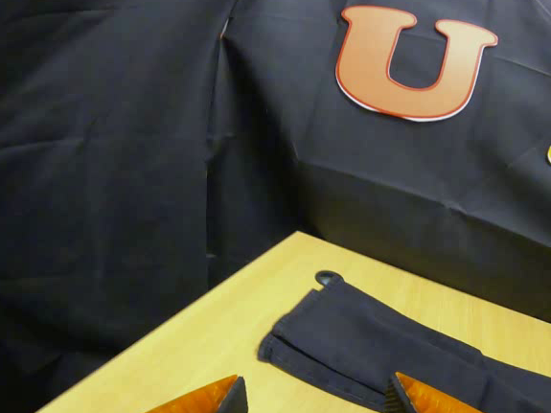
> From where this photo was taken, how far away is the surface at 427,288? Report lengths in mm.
Estimated at 504 millimetres.
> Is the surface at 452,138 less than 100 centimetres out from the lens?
yes
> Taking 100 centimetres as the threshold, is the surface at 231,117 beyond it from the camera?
no
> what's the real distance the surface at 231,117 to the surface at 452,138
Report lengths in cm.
My estimate is 43.9 centimetres.
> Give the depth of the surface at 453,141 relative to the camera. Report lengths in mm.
It's 452 millimetres away.
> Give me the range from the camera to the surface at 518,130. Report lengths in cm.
38.6 centimetres, roughly.
